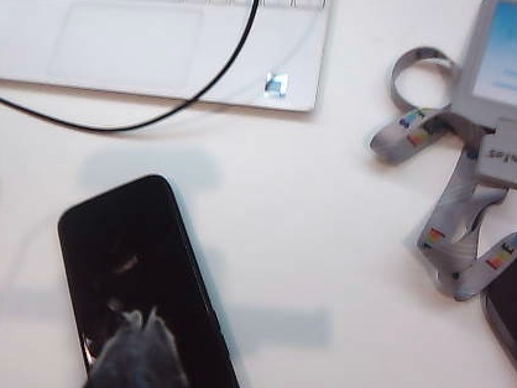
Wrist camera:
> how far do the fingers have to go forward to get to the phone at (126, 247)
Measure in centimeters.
about 19.7cm
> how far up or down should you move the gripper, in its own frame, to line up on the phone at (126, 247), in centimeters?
17.8cm down
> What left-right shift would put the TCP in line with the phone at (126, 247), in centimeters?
3.7cm to the left
